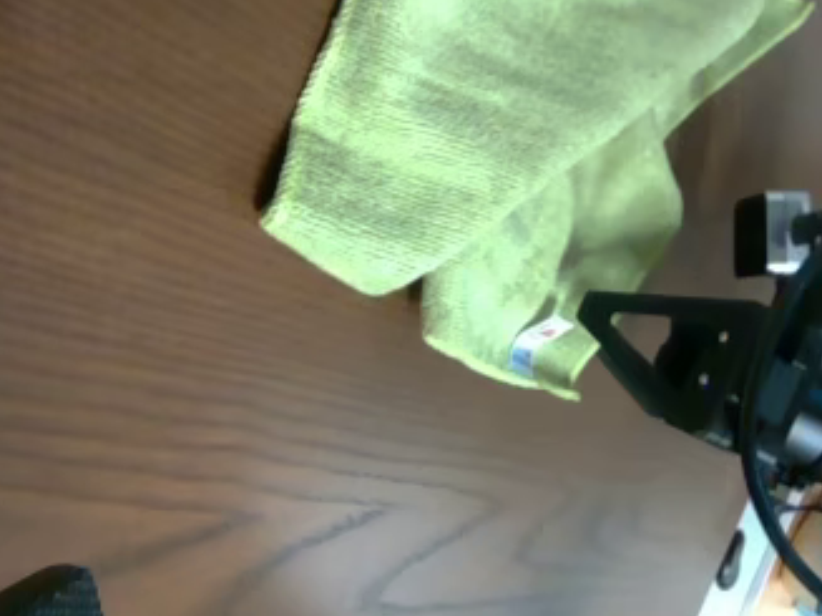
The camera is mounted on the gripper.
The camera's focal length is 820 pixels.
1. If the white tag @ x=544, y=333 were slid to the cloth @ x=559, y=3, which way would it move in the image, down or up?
up
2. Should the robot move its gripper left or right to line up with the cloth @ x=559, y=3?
right
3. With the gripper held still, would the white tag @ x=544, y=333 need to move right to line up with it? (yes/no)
no
